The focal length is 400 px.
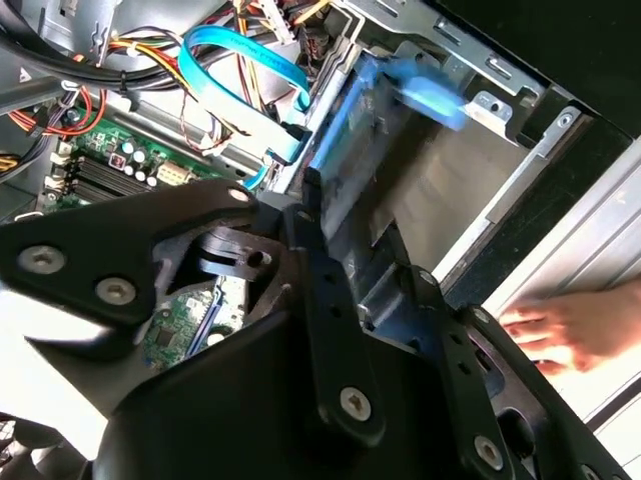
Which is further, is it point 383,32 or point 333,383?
point 383,32

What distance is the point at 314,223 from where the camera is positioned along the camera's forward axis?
0.116 metres

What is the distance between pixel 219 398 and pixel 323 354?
19mm

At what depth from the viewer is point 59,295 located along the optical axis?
0.061m

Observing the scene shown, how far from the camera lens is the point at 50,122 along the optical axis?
0.258 meters

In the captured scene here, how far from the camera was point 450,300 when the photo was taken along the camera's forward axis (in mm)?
178

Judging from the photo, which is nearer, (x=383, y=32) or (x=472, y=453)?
(x=472, y=453)

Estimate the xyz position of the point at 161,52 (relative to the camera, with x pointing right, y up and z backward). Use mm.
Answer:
(-89, 105, -223)

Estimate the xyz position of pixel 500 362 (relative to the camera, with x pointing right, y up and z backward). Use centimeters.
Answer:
(4.8, -3.3, -10.5)

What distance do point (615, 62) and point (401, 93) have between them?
7.0cm

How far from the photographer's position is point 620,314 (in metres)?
0.366

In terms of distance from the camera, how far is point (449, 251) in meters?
0.174

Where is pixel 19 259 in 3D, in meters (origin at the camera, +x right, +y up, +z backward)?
(-0.048, -0.003, -0.063)

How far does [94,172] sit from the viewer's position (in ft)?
0.990

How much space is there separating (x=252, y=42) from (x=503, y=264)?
14.8 centimetres

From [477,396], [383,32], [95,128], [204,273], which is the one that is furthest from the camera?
[95,128]

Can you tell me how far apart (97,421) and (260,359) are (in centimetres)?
2.7

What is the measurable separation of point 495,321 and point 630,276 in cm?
37.0

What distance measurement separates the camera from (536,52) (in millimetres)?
128

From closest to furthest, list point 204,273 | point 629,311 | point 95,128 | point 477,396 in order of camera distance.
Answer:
point 477,396, point 204,273, point 95,128, point 629,311

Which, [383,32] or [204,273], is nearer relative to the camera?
[204,273]

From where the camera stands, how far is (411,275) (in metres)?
0.123
